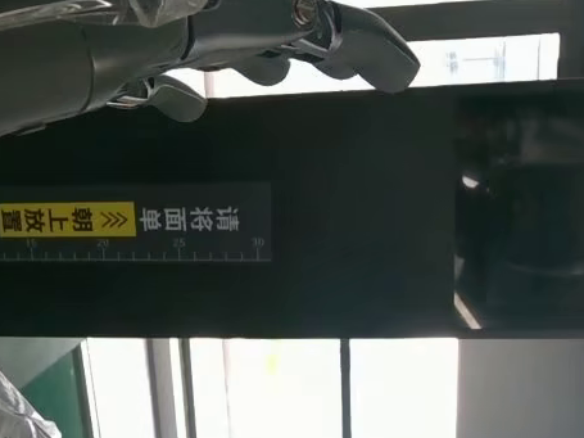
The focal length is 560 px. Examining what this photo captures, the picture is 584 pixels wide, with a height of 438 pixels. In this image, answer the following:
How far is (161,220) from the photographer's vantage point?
336 millimetres

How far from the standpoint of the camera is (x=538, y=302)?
0.330m

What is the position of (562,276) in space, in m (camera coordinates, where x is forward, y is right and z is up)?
(0.327, 0.157, -0.033)

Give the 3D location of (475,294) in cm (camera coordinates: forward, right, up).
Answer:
(33.0, 10.7, -4.4)

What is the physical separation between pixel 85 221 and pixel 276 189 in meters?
0.121

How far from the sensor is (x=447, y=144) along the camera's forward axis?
317mm

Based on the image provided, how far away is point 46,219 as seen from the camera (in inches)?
13.47

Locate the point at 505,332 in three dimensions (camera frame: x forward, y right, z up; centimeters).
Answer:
(33.3, 12.6, -6.7)

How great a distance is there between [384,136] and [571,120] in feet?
0.339

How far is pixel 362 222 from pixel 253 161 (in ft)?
0.240

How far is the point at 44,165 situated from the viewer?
33.6 centimetres

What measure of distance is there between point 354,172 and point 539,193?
0.105 metres

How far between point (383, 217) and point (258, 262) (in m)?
0.078

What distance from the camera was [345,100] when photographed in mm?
317

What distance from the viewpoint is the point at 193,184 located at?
331 millimetres

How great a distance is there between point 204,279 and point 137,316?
5.1 cm

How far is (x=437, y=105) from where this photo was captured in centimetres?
31.4

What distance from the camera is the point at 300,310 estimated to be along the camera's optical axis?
13.35 inches
